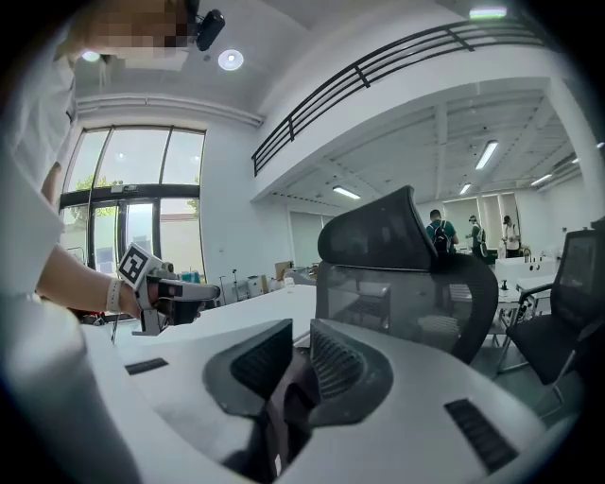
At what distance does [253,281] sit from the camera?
2813 millimetres

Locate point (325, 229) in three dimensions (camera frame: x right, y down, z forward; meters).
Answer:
(0.077, -0.057, 0.457)

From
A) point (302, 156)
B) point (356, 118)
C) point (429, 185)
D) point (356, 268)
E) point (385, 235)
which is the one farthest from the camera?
point (429, 185)

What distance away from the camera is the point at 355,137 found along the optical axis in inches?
57.16

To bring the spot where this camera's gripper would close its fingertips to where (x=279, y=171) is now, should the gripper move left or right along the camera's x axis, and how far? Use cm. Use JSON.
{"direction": "left", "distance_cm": 39.9}

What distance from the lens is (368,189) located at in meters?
3.83

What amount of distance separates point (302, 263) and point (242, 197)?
2.63 metres

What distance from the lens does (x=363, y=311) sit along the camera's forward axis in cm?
36.5

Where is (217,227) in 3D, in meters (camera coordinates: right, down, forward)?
(-1.907, -0.444, 2.953)

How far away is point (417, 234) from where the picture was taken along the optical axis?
0.18 meters

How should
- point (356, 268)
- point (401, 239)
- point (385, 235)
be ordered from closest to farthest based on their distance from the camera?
point (401, 239) < point (385, 235) < point (356, 268)

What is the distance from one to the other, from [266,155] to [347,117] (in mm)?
2236

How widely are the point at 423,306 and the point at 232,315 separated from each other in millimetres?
832

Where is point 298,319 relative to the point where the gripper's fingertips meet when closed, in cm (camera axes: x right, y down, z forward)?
(-1.1, 28.6, 51.3)

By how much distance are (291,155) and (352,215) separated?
2.21 metres

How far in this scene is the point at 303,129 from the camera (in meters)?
2.06

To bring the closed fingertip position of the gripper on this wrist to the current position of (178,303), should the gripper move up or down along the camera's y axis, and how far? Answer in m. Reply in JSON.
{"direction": "down", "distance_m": 0.059}

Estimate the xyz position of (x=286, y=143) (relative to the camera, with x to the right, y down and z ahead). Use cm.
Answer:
(-29.4, -201.4, 240.8)

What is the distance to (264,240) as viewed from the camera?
3661 mm

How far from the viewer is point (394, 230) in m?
0.25

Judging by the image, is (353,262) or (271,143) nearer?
(353,262)

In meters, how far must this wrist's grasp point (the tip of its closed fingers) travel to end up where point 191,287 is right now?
0.23

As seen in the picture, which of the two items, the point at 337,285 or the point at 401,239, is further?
the point at 337,285

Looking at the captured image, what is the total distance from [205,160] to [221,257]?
239.4cm

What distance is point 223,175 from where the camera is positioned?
301.7 cm

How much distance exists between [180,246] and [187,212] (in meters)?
0.79

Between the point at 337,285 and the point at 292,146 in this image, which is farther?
the point at 292,146
